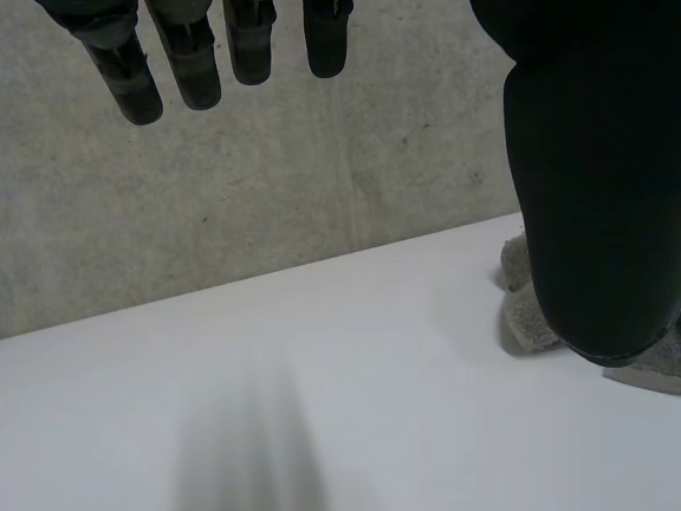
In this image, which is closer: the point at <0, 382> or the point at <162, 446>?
the point at <162, 446>
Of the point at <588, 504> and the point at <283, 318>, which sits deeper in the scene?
the point at <283, 318>
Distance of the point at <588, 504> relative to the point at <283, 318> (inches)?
14.9 inches
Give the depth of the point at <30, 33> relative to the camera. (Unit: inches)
21.2 inches
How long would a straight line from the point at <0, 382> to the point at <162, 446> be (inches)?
10.0 inches
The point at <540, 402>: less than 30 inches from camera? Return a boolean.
true
